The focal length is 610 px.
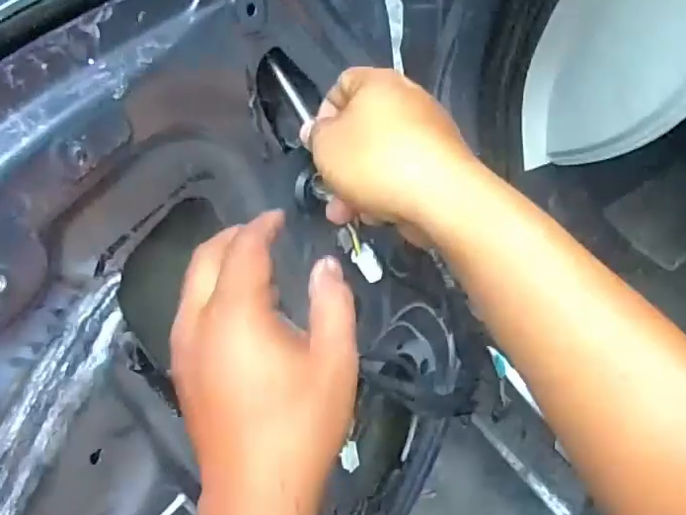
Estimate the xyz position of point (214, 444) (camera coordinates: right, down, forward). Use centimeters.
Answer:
(-6.1, 8.5, 26.9)

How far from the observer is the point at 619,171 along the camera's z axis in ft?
3.582

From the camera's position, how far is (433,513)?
1.066 metres

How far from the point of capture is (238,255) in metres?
0.298

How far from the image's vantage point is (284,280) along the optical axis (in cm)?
40.5

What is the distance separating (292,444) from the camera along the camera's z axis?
0.263 metres

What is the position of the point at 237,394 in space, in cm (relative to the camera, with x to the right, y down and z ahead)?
(-4.8, 6.0, 26.6)

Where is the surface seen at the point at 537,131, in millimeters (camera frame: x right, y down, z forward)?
(223, -154, 682)

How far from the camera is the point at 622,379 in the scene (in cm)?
25.3

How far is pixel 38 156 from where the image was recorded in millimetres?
231

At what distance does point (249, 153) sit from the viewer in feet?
1.196

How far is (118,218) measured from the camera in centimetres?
29.1
